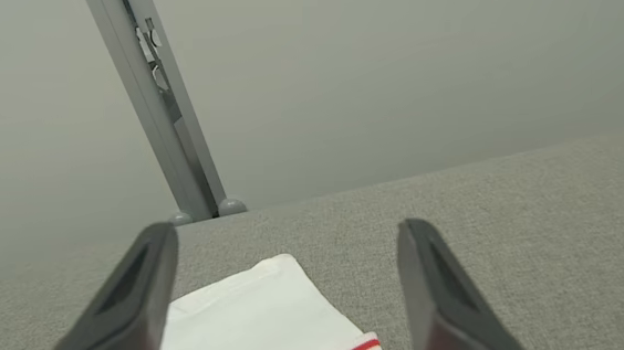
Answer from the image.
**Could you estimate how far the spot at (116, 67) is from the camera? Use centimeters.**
66.1

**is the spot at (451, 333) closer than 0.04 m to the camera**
No.

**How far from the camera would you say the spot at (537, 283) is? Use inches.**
10.9

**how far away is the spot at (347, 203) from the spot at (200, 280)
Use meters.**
0.125

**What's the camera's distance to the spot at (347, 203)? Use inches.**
16.2

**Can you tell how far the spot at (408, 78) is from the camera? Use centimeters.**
65.9

